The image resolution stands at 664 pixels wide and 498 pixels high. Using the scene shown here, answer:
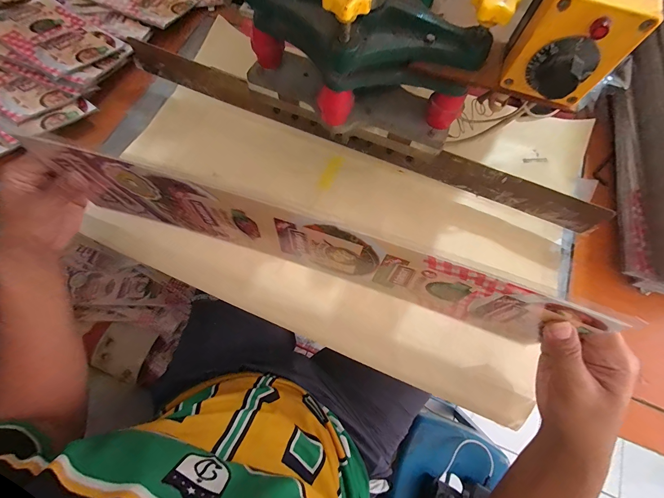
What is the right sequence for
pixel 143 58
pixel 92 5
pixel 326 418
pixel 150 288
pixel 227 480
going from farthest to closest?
1. pixel 150 288
2. pixel 92 5
3. pixel 143 58
4. pixel 326 418
5. pixel 227 480

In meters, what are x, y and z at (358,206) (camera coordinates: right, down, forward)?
(0.042, -0.066, 0.455)

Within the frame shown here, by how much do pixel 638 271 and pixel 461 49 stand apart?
1.271ft

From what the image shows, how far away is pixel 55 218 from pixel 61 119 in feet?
0.806

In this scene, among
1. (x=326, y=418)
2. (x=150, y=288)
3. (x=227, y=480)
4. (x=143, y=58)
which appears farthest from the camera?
(x=150, y=288)

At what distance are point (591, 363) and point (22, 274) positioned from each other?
61.3 cm

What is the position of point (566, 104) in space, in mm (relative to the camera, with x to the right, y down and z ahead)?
(217, -134, 266)

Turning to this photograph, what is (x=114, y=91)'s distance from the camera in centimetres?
50.7

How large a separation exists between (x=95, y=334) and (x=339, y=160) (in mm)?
1167

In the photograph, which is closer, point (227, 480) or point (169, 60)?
point (227, 480)

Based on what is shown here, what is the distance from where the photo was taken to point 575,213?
0.389m

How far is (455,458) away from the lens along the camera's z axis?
2.133 ft

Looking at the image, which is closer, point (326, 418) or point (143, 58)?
point (326, 418)

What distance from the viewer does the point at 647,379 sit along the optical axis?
1.235ft

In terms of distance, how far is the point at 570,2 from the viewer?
0.203 metres

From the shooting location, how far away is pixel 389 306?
1.264 ft

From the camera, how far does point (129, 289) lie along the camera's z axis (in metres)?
1.088

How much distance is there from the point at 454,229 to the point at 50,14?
813 mm

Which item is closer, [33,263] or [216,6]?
[33,263]

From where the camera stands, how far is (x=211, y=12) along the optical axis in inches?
22.98

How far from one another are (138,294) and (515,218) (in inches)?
48.10

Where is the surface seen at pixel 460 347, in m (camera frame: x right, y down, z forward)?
(0.172, 0.132, 0.385)

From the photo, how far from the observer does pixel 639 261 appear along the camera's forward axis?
1.292 feet
